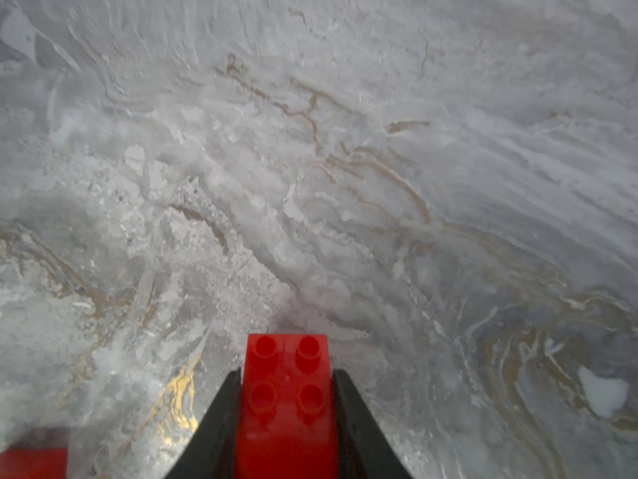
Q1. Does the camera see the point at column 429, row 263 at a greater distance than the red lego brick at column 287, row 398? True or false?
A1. True.

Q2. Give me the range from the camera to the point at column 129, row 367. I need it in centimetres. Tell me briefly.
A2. The point at column 129, row 367 sits about 12.2 cm away.

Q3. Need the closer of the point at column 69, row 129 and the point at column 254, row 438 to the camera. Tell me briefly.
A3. the point at column 254, row 438

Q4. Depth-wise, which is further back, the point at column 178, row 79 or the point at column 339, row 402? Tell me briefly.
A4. It's the point at column 178, row 79.

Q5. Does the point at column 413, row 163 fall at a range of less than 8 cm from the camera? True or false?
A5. False.

